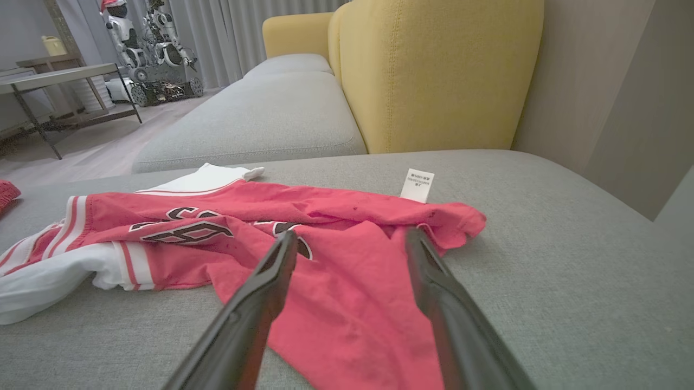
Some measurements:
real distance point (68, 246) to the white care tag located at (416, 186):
31.4 centimeters
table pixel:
(58, 78)
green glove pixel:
green glove not visible
